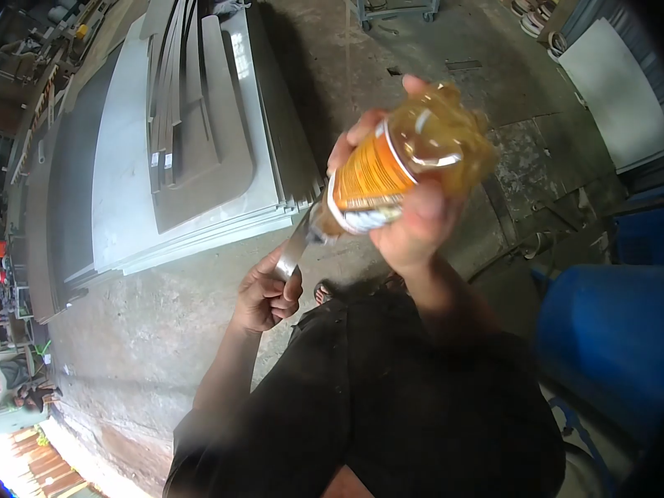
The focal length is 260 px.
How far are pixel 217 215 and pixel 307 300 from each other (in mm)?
790

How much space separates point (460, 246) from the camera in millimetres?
1295

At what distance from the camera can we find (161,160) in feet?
2.690

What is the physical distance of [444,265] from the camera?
207 mm

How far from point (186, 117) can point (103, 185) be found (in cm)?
85.1

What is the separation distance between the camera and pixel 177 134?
2.699ft

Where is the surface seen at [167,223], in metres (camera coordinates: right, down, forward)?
(-0.667, -0.101, 0.877)

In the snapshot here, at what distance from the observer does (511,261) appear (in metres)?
1.254

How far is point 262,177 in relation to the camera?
861mm

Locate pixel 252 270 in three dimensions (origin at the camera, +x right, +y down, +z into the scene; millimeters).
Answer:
(-101, 27, 313)

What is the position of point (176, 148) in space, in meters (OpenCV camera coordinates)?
(-0.616, -0.405, 0.823)

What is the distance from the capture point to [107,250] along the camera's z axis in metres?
0.987

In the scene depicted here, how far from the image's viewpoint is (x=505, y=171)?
1281mm

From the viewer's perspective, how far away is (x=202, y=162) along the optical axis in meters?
0.846
